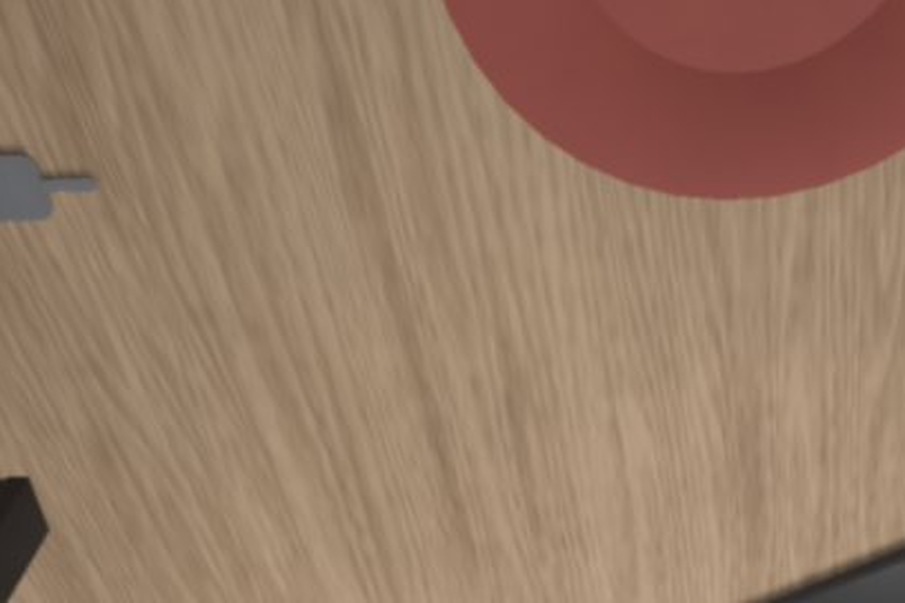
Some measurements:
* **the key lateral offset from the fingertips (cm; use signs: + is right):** -21.8
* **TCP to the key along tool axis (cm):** 29.9
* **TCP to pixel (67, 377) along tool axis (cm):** 30.3
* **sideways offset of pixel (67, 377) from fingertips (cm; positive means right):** -22.7
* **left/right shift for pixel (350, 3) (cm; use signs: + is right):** -8.4
